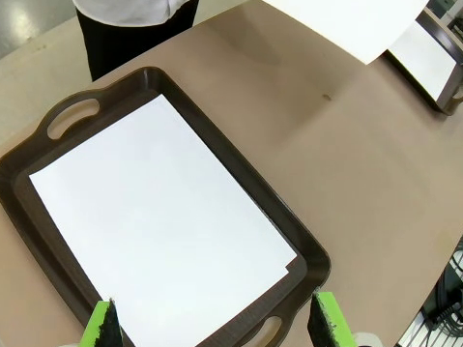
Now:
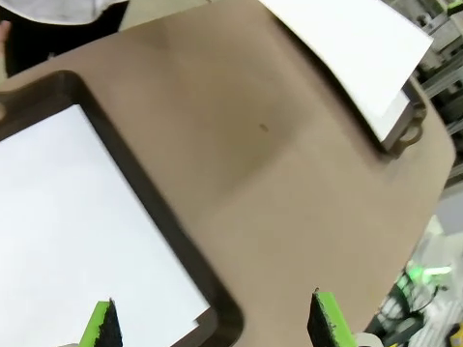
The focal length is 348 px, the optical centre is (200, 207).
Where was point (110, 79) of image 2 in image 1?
[187, 71]
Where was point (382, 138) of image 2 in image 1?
[435, 98]
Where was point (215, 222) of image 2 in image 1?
[294, 182]
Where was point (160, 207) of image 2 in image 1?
[246, 171]
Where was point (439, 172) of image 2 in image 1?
out of view
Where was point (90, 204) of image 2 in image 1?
[185, 174]
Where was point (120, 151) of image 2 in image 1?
[205, 128]
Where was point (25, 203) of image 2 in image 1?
[129, 178]
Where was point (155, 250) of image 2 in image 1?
[245, 209]
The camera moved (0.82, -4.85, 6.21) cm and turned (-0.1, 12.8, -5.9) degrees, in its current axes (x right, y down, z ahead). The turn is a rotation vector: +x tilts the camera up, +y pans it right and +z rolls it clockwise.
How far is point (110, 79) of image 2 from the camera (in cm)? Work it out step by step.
In image 1: (187, 71)
Lens distortion: too large to triangulate
Estimated depth ~ 43.6 cm
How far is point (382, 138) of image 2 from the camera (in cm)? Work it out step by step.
In image 1: (435, 98)
Lens distortion: too large to triangulate
Estimated depth ~ 62.0 cm
